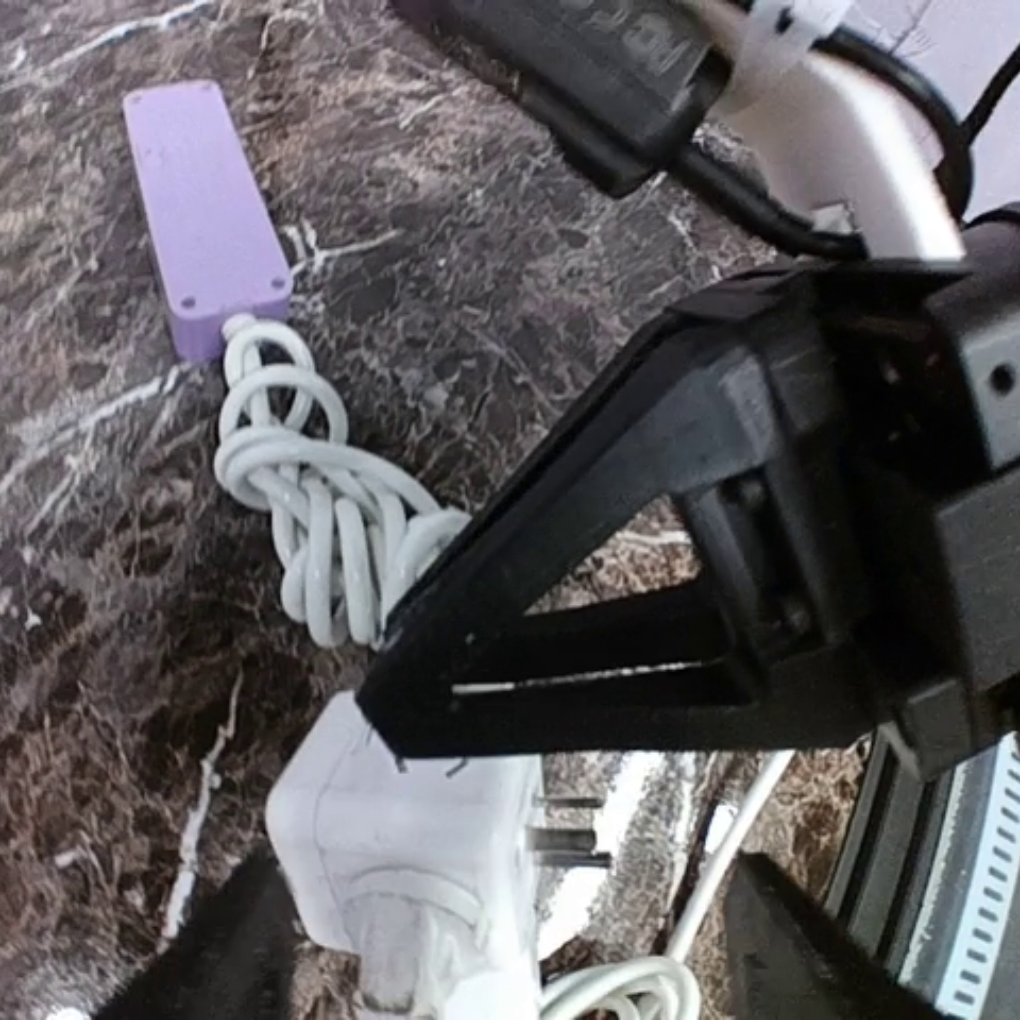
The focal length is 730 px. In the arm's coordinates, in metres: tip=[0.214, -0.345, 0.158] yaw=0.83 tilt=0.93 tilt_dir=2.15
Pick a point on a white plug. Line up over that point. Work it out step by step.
White plug: at (406, 859)
Spot straight below the gripper: (444, 885)
Error right in the picture ≈ -0.008 m
Error up in the picture ≈ 0.005 m
Picture right, in the arm's axes = (cos(yaw), sin(yaw)) = (cos(0.83), sin(0.83)) = (0.675, 0.738)
Picture up, in the arm's axes = (-sin(yaw), cos(yaw)) = (-0.738, 0.675)
Move = error right * picture right + error up * picture up = -0.008 * (0.675, 0.738) + 0.005 * (-0.738, 0.675) = (-0.009, -0.003) m
New position = tip + move = (0.214, -0.345) + (-0.009, -0.003) = (0.205, -0.348) m
Distance to move = sqrt((-0.009)^2 + (-0.003)^2) = 0.009 m
Lined up to begin with (within 0.02 m)? 0.009 < 0.02, so yes
